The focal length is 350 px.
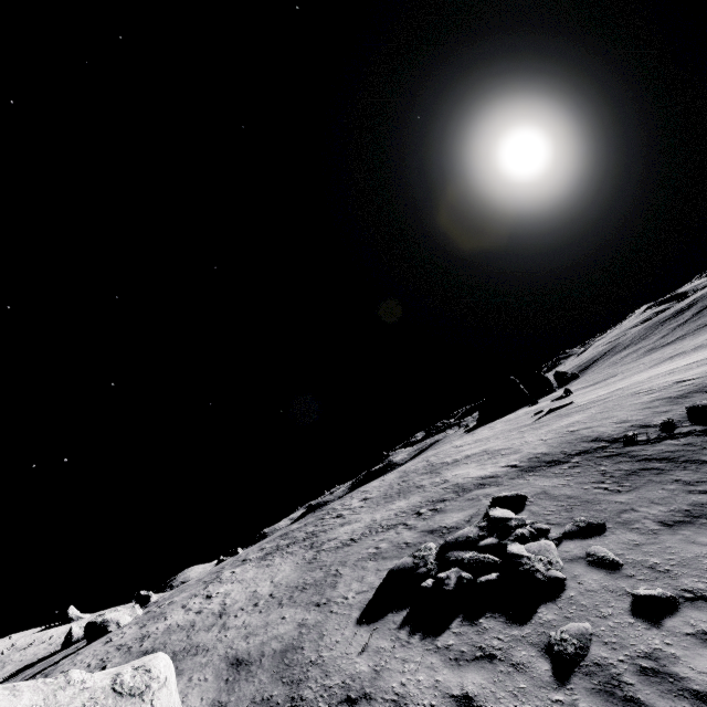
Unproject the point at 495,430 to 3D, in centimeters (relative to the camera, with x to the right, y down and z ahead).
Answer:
(1672, 904, 4162)

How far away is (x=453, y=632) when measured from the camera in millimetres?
8055

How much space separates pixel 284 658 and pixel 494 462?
16.1 m

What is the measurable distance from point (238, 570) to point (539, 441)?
20.3 m

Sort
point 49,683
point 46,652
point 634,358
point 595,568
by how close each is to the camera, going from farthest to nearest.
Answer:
1. point 634,358
2. point 46,652
3. point 595,568
4. point 49,683

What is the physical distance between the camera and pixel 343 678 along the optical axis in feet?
25.4

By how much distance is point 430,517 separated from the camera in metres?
16.1

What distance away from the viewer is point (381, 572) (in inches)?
480

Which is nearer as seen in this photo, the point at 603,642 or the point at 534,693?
the point at 534,693

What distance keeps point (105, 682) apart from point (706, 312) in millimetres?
99939

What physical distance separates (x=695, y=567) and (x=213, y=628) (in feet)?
50.5

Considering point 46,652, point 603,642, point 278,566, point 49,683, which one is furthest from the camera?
point 46,652

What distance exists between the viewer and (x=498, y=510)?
12.3 metres

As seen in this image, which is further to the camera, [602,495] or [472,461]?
[472,461]

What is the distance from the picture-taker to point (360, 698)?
278 inches

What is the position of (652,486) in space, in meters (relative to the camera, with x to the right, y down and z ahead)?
(9.64, 4.29, 11.40)

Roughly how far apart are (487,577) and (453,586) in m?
0.92

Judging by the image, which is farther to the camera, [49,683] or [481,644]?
[481,644]

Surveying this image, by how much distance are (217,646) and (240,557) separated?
19.0m

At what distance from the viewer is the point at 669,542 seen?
8.55m

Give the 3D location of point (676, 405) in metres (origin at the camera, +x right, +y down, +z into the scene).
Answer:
(16.08, 2.61, 17.59)

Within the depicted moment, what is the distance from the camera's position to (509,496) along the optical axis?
13594 millimetres

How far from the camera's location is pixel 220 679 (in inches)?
377
